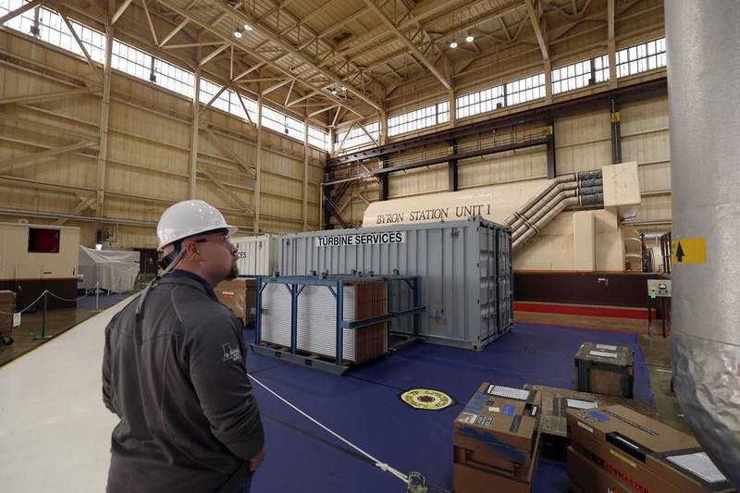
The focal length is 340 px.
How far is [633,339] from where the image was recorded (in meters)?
7.87

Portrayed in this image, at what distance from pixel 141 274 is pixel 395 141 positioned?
1777 cm

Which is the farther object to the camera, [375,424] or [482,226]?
[482,226]

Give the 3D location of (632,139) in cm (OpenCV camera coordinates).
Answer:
(1216, -497, 1573)

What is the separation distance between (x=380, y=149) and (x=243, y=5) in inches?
447

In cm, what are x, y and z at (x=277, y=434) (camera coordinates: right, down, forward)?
(-98, 201, 362)

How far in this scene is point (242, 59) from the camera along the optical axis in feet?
71.7

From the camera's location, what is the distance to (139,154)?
17844mm

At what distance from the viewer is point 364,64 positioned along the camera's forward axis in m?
21.2

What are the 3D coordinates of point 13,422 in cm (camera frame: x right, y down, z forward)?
(-413, 204, 393)

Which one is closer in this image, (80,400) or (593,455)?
(593,455)

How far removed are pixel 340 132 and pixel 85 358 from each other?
2422cm

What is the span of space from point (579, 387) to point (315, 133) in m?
26.3

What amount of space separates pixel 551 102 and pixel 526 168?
3.57 metres

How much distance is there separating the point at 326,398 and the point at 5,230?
12839mm

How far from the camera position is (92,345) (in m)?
7.32

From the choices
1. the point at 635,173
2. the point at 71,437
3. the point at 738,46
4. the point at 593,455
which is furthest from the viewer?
the point at 635,173

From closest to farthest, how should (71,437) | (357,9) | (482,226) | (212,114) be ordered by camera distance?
1. (71,437)
2. (482,226)
3. (357,9)
4. (212,114)

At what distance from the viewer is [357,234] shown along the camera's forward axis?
8.98m

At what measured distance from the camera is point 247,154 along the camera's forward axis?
22609 mm

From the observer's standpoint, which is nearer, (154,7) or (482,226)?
(482,226)

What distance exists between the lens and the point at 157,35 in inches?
713

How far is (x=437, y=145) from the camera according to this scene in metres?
21.5
